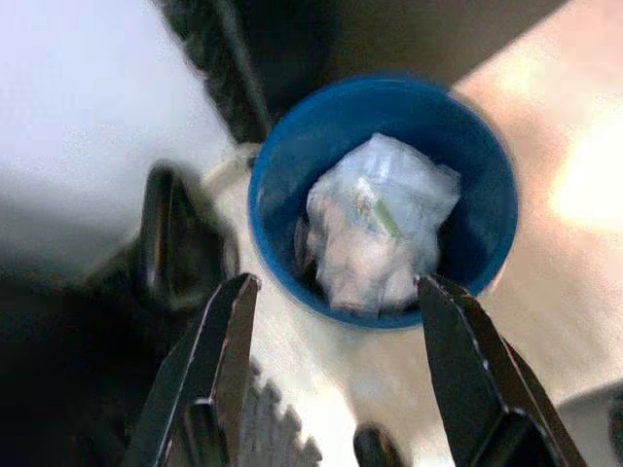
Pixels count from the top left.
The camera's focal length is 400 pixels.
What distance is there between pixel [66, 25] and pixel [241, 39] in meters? 0.165 metres or so.
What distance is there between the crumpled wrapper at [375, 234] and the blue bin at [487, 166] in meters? 0.170 metres or so.
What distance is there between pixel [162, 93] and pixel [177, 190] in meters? 0.144 metres or so.
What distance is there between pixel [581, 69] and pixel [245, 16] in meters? 0.814 metres or so.
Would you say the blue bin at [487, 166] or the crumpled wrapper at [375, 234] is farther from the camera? It would be the crumpled wrapper.
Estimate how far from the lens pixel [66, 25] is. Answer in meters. 0.374 metres from the camera.
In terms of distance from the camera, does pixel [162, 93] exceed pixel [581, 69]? no
